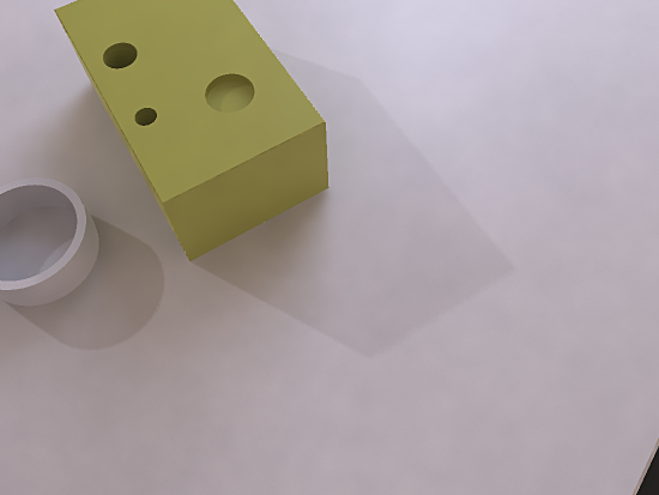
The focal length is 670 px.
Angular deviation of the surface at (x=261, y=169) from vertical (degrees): 0°
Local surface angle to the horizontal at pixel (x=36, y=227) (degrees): 0°
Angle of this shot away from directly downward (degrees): 26°
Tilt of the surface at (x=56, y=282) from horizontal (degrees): 89°
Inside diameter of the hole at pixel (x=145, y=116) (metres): 0.01 m
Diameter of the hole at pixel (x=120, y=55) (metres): 0.02 m
